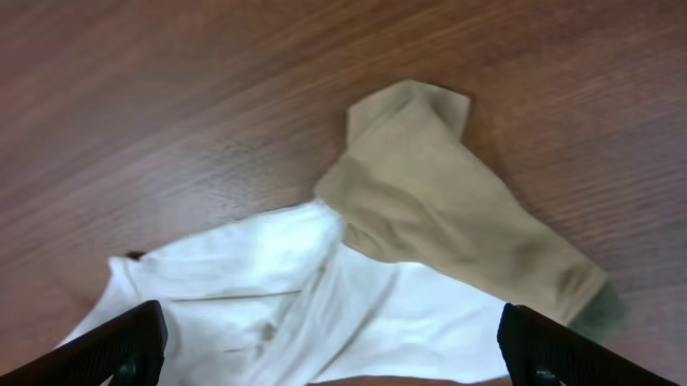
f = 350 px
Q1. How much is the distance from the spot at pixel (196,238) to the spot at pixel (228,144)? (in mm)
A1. 70 millimetres

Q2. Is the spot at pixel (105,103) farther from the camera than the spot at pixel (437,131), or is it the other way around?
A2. the spot at pixel (105,103)

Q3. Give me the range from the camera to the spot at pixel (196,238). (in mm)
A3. 243 millimetres

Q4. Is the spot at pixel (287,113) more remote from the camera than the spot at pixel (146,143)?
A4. no

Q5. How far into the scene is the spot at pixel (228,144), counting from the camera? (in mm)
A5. 231 millimetres

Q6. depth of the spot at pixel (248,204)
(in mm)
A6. 230 millimetres

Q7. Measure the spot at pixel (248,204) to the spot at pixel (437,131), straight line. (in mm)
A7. 127 millimetres

